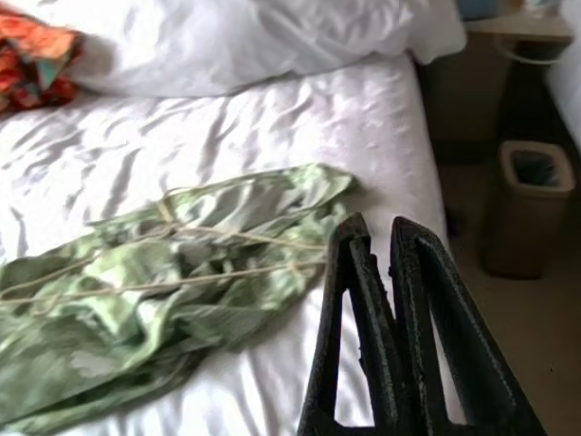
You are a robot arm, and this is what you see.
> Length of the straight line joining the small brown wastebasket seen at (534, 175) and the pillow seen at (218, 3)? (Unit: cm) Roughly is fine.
about 94 cm
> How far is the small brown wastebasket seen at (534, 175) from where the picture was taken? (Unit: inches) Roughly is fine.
about 64 in
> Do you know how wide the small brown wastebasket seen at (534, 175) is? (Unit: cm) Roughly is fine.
about 18 cm
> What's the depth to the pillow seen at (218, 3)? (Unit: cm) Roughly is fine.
about 107 cm
